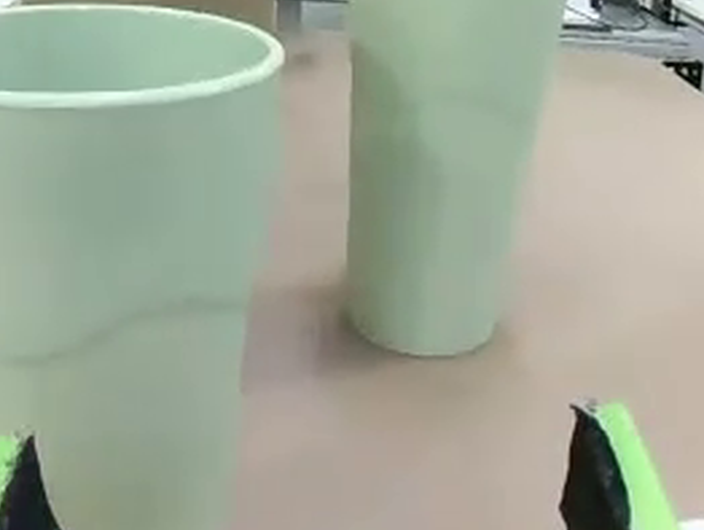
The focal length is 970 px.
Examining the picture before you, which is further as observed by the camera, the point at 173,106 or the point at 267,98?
the point at 267,98

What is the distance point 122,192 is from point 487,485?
0.204m

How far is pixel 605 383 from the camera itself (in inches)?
15.64

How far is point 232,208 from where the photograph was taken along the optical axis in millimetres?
192

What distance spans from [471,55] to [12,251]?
216 millimetres

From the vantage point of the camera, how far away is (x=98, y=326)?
7.14 inches

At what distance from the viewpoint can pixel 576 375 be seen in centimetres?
40.3

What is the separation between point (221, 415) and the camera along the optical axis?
0.221 meters

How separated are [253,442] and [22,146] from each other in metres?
0.201

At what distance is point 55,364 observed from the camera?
183 mm

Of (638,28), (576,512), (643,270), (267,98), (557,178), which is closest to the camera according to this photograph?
(576,512)

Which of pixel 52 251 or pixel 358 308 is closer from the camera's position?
pixel 52 251

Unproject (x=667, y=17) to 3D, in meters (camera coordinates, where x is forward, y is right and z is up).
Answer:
(2.189, 0.763, 0.563)

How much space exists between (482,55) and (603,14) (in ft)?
6.215

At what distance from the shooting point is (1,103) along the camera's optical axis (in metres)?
0.155

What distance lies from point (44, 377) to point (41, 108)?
5.7 centimetres

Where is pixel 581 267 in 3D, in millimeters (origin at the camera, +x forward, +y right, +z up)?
(500, 120, -3)

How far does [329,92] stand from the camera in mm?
748

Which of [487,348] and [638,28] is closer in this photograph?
[487,348]

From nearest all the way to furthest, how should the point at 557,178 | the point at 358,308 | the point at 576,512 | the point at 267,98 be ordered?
the point at 576,512, the point at 267,98, the point at 358,308, the point at 557,178

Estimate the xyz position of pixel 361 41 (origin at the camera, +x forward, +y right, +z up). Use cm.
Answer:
(36.6, 0.5, 8.5)

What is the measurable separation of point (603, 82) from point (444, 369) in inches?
21.73

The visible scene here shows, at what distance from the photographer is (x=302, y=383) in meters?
0.379
